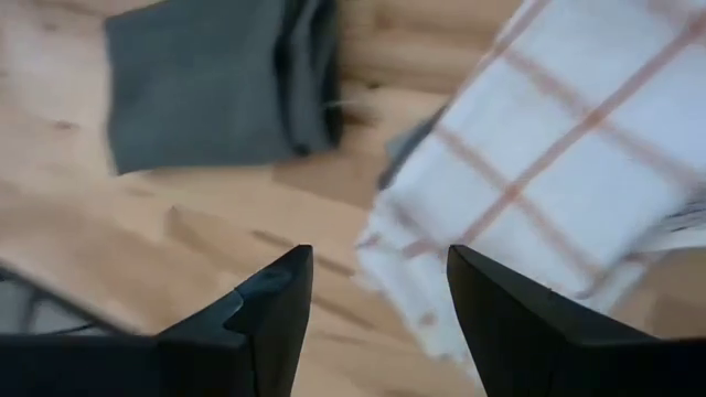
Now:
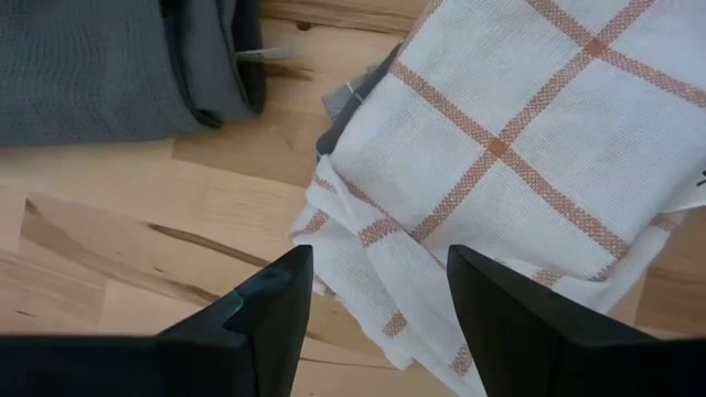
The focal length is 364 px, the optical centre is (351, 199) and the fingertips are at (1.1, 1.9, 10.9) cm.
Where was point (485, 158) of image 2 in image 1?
[503, 200]
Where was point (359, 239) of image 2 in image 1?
[403, 254]
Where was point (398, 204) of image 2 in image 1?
[436, 229]
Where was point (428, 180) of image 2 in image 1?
[459, 213]
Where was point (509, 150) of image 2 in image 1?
[520, 195]
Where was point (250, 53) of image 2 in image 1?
[333, 103]
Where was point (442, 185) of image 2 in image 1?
[470, 217]
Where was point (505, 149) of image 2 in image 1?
[517, 195]
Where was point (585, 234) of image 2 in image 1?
[574, 260]
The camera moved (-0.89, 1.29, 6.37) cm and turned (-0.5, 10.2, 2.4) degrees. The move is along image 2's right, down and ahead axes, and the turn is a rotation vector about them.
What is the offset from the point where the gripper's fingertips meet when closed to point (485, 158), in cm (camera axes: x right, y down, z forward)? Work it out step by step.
Match in image 1: (503, 200)
Lens distortion: small
With the camera's turn undone = (503, 200) rotated by (0.5, -10.2, -2.4) degrees = (431, 192)
Disparity in x = 431 − 485 = -54 px
Pixels from centre = 431 − 351 = 80 px
Depth = (focal length × move right − pixels from centre × move ahead) ÷ disparity = (364 × (-0.89) − 80 × 6.37) ÷ (-54) = (-323.96 − 509.6) ÷ (-54) = -833.56 ÷ (-54) = 15.4 cm
Right of the camera = (x − centre x) × depth ÷ focal length = (485 − 351) × 15.4 ÷ 364 = 5.7 cm
Down from the camera = (y − centre y) × depth ÷ focal length = (158 − 199) × 15.4 ÷ 364 = -1.7 cm
From the fingertips = (right, down, depth) − fingertips = (5.7, -1.7, 15.4) − (1.1, 1.9, 10.9) = (4.6, -3.6, 4.5) cm
Is that point where the fingertips would close? no
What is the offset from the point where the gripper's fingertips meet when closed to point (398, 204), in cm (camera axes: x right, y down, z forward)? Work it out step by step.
Match in image 1: (436, 229)
Lens distortion: small
With the camera's turn undone = (436, 229) rotated by (0.5, -10.2, -2.4) degrees = (371, 223)
Disparity in x = 371 − 398 = -27 px
Pixels from centre = 371 − 351 = 20 px
Depth = (focal length × move right − pixels from centre × move ahead) ÷ disparity = (364 × (-0.89) − 20 × 6.37) ÷ (-27) = (-323.96 − 127.4) ÷ (-27) = -451.36 ÷ (-27) = 16.7 cm
Right of the camera = (x − centre x) × depth ÷ focal length = (398 − 351) × 16.7 ÷ 364 = 2.2 cm
Down from the camera = (y − centre y) × depth ÷ focal length = (204 − 199) × 16.7 ÷ 364 = 0.2 cm
From the fingertips = (right, down, depth) − fingertips = (2.2, 0.2, 16.7) − (1.1, 1.9, 10.9) = (1.1, -1.7, 5.8) cm
Is that point where the fingertips would close? no
